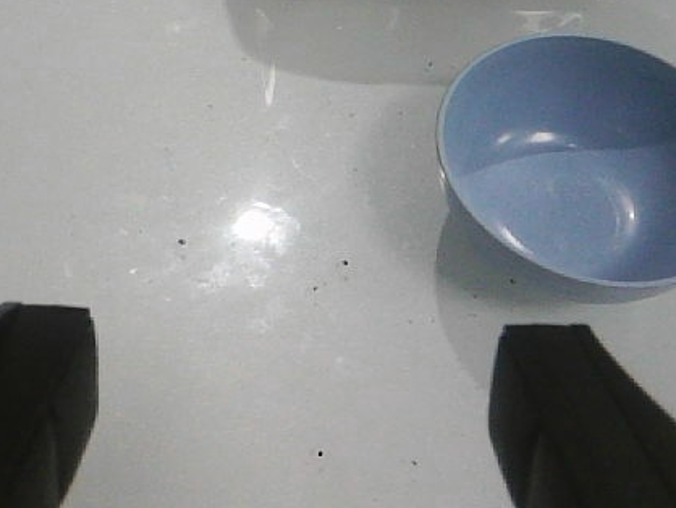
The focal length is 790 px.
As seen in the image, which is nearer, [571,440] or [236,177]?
[571,440]

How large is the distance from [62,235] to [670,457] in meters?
0.332

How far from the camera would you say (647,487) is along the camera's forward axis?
0.267ft

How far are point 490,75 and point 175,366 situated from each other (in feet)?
0.649

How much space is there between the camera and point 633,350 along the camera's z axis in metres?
0.363

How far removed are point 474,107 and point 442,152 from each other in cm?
5.7

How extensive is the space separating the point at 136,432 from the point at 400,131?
0.198m

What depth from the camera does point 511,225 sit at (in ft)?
1.273

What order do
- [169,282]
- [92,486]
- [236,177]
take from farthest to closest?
[236,177]
[169,282]
[92,486]

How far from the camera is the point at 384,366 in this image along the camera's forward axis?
0.351m

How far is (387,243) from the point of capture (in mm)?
381

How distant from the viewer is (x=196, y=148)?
15.81 inches

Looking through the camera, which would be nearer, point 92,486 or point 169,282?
point 92,486

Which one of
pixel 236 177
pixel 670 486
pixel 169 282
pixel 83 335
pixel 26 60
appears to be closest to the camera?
pixel 670 486

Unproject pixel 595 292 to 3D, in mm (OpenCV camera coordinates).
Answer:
(102, 15, 324)

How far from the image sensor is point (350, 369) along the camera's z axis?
349mm

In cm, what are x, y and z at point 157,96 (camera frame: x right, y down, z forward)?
(-9.7, -8.4, 41.7)

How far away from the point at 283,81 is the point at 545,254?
0.541ft

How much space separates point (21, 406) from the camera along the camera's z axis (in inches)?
3.52

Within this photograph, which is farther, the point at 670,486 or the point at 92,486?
the point at 92,486

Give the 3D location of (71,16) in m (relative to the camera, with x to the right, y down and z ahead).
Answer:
(-0.152, -0.136, 0.441)

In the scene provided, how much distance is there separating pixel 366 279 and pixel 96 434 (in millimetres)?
135

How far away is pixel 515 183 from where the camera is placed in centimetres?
39.8
